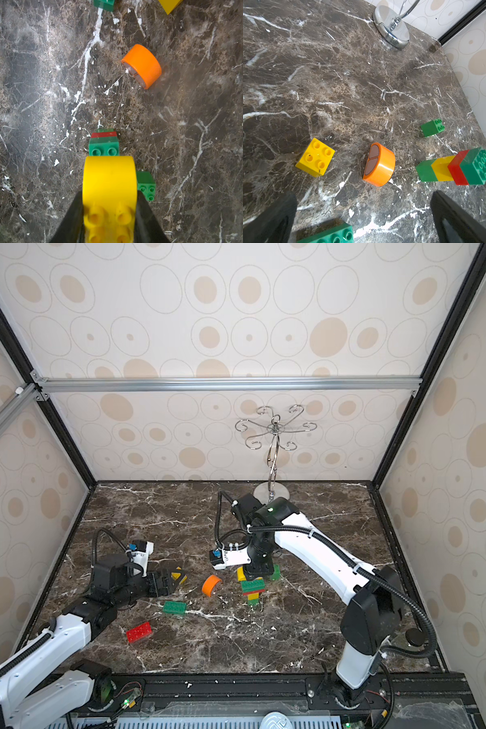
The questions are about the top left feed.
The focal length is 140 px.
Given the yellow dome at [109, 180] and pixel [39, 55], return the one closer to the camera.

the yellow dome at [109, 180]

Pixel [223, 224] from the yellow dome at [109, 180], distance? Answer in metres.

0.387 metres

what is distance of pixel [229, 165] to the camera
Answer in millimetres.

301 millimetres

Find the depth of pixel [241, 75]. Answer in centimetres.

26.6 centimetres

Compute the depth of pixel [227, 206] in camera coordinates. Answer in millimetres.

321 millimetres

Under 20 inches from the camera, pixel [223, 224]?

yes

